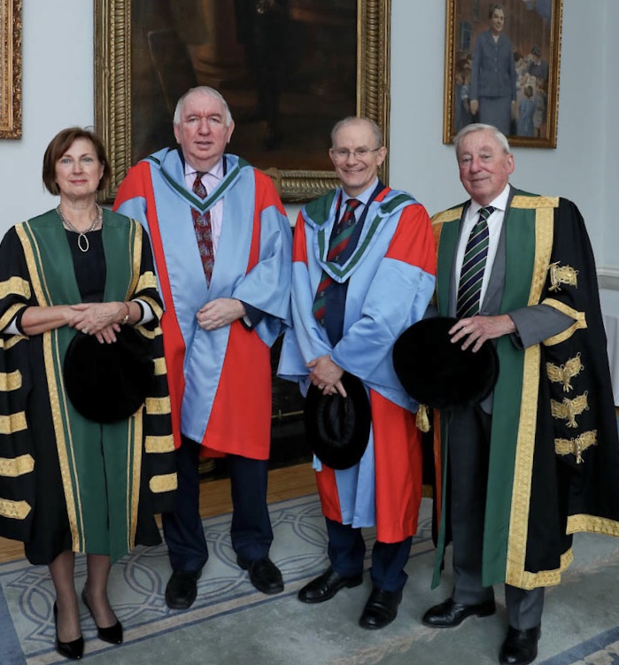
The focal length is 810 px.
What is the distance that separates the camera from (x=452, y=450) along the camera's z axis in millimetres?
2985

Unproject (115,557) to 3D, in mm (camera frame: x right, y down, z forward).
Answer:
(-687, 797, 2861)

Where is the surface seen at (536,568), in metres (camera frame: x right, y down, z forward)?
(0.80, 0.83, 2.84)

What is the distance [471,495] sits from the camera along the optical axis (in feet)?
9.79

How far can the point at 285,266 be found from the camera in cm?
332

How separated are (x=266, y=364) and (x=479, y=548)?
44.7 inches

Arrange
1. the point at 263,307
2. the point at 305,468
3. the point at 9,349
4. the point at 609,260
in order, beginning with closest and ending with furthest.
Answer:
1. the point at 9,349
2. the point at 263,307
3. the point at 305,468
4. the point at 609,260

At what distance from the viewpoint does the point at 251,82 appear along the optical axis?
5044 mm

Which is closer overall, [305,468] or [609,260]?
[305,468]

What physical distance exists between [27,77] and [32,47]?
0.16m

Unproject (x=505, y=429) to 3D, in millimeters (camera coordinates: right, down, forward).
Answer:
(688, 343, 2845)

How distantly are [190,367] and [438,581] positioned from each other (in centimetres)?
127

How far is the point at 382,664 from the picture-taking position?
2.85m

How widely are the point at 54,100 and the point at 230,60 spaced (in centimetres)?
115

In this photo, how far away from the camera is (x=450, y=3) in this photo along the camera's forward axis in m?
5.76

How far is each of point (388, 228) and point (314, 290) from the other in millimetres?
386

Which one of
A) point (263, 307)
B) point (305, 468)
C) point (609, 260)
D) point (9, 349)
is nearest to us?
point (9, 349)

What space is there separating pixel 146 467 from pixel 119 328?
535mm

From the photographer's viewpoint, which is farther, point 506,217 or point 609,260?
point 609,260

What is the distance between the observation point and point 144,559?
3.71 m

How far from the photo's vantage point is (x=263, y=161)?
202 inches

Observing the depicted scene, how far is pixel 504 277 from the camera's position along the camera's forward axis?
2858mm

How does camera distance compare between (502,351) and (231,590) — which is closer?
(502,351)
